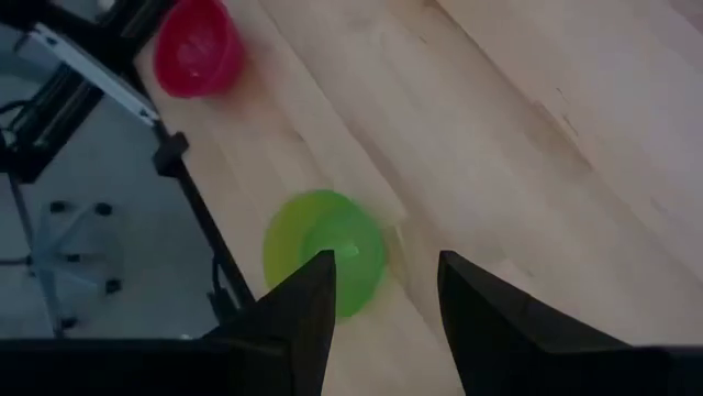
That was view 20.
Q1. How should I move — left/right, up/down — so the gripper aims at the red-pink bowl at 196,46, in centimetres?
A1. Approximately 19.3 cm to the left and 7.7 cm up.

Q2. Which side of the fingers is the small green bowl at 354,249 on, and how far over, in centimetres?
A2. Roughly 1.0 cm to the left.

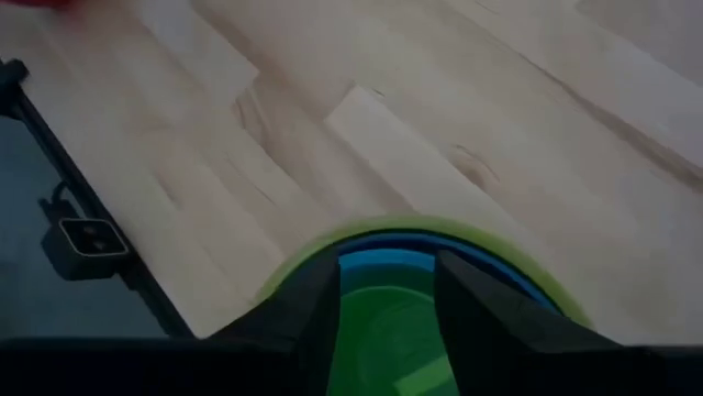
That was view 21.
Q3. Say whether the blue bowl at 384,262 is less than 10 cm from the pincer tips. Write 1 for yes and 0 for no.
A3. 1

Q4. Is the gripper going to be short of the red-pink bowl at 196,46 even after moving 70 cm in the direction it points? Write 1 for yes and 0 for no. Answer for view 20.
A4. 0

